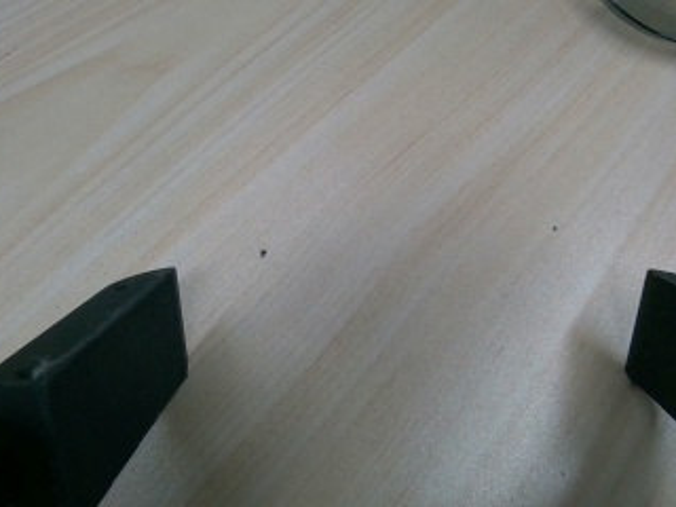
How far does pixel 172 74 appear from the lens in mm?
140

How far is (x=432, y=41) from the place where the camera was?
0.141 meters

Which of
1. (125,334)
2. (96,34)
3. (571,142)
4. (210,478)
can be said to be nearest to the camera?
(125,334)

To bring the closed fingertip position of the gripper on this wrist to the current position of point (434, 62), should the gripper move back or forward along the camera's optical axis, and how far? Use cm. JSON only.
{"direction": "forward", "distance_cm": 2.4}

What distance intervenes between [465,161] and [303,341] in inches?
2.49

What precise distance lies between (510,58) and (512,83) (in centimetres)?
1.1

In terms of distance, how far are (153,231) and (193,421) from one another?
48mm

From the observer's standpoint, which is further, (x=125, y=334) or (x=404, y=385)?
(x=404, y=385)

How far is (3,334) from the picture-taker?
106 mm

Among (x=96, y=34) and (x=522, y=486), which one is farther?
(x=96, y=34)

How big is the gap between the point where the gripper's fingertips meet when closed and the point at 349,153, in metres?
0.038

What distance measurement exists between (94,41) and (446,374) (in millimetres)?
146

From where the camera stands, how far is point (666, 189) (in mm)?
113

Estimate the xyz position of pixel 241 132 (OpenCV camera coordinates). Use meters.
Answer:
(-0.026, -0.034, 0.129)

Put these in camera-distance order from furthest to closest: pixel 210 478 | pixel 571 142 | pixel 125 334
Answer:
pixel 571 142, pixel 210 478, pixel 125 334

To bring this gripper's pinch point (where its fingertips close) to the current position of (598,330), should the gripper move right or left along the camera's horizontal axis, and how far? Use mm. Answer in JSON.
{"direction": "right", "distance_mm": 42}

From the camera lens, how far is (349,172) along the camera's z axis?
0.121m

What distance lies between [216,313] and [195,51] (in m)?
0.087

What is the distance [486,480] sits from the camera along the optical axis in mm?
87

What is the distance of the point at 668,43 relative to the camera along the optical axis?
0.449 ft

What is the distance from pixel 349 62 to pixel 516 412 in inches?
4.22

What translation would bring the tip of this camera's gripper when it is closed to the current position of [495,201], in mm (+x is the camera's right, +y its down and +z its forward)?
(24, -21, 2)

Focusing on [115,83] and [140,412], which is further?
[115,83]

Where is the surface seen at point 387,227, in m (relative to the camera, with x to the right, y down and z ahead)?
(0.012, -0.006, 0.113)

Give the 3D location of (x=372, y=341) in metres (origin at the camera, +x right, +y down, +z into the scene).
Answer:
(0.008, 0.019, 0.100)

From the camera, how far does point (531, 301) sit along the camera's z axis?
0.102 metres

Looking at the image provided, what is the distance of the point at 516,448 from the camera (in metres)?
0.089
